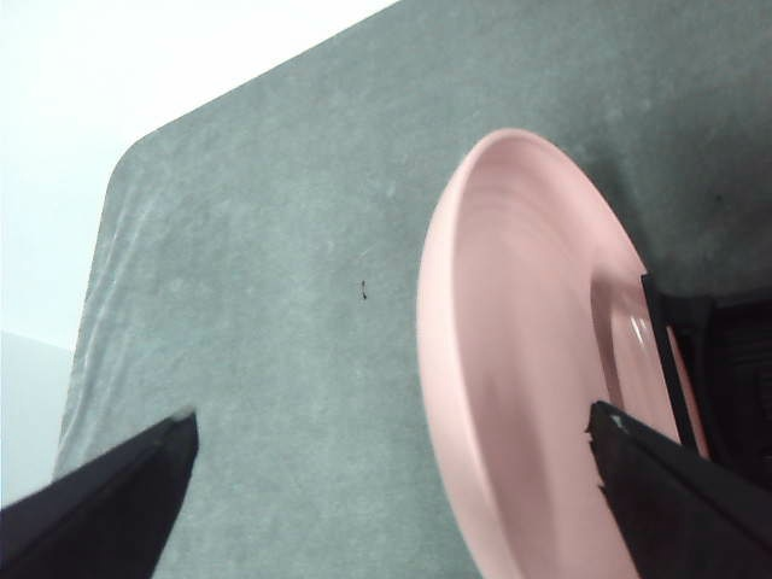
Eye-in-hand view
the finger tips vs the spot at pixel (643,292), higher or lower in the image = lower
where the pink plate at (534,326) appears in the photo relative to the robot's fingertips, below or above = above
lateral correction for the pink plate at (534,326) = right: 5.3 cm
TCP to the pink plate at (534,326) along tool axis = 8.6 cm
